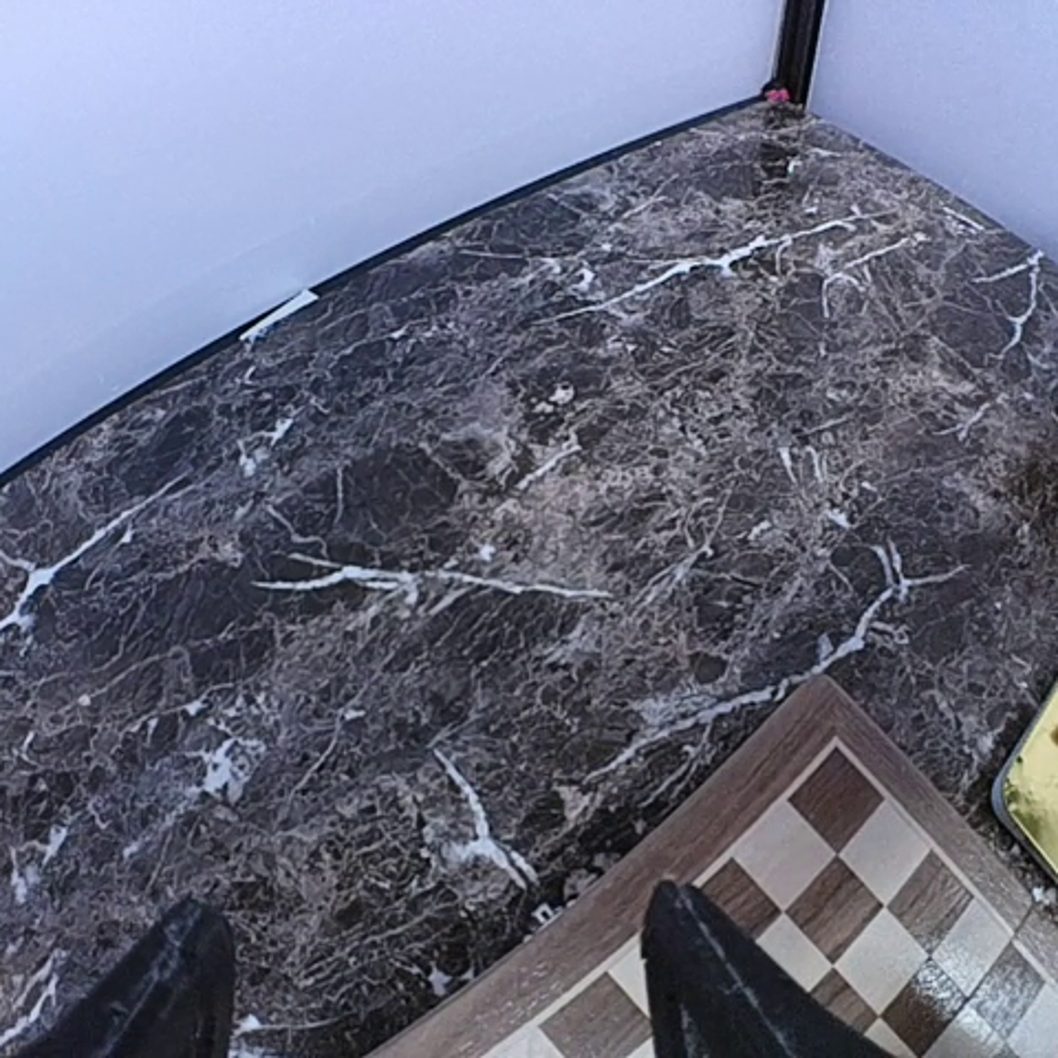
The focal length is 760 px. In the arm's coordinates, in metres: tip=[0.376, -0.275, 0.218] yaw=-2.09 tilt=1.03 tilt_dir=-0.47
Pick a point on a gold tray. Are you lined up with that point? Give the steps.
Gold tray: pixel (1050, 765)
Spot straight below the gripper: (481, 968)
Gap right in the image ≈ 0.274 m
Gap up in the image ≈ 0.047 m
Image right, in the arm's axes = (cos(yaw), sin(yaw)) = (cos(-2.09), sin(-2.09)) = (-0.496, -0.868)
Image up, in the arm's axes = (-sin(yaw), cos(yaw)) = (0.868, -0.496)
Move = gap right × image right + gap up × image up = 0.274 × (-0.496, -0.868) + 0.047 × (0.868, -0.496) = (-0.095, -0.261) m
Goal = tip + move = (0.376, -0.275) + (-0.095, -0.261) = (0.281, -0.536) m
Length of the move = √((-0.095)² + (-0.261)²) = 0.278 m
Lined up (within 0.02 m)? 0.278 ≥ 0.02, so no
